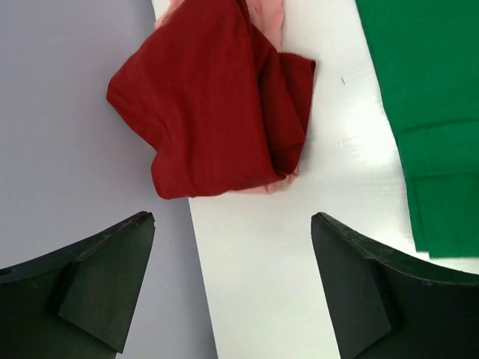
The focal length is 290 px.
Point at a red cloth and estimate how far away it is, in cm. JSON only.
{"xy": [208, 93], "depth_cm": 31.6}
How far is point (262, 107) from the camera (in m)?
0.29
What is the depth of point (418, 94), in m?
0.23
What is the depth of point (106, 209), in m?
0.41
